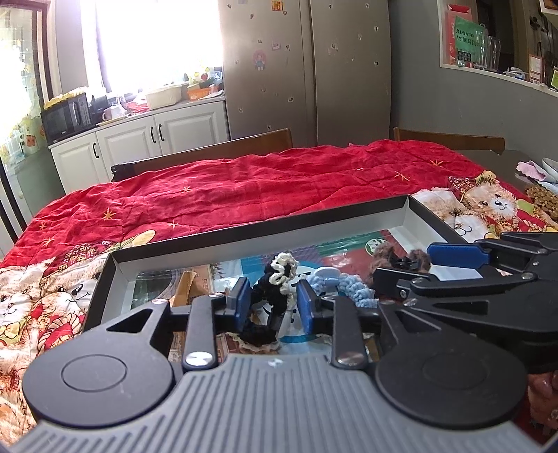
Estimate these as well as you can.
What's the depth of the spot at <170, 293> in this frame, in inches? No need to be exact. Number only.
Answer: 8
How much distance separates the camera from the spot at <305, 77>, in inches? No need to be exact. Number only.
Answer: 45
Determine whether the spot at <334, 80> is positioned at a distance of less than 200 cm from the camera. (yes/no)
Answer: yes
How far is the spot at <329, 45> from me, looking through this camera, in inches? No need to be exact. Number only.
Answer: 42
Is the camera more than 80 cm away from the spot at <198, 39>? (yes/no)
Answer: yes
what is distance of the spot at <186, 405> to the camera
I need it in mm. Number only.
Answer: 39
